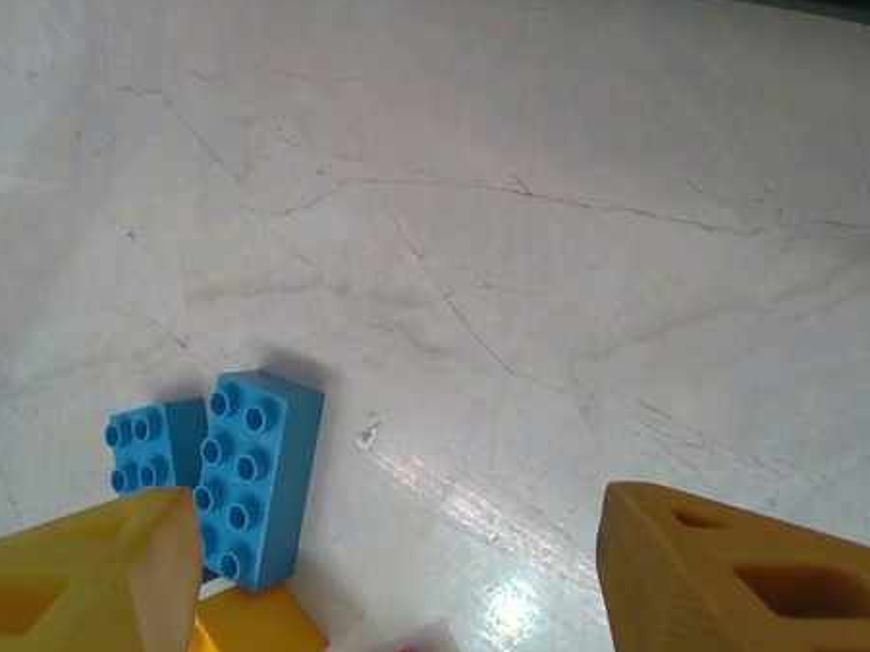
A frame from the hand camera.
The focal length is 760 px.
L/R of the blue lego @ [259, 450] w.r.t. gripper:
left
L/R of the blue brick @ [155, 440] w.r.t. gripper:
left
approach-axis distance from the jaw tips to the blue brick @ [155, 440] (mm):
141
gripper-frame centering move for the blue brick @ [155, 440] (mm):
83 to the left, then 109 down
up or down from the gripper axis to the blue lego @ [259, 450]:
down
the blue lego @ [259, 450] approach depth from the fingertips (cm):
11.9
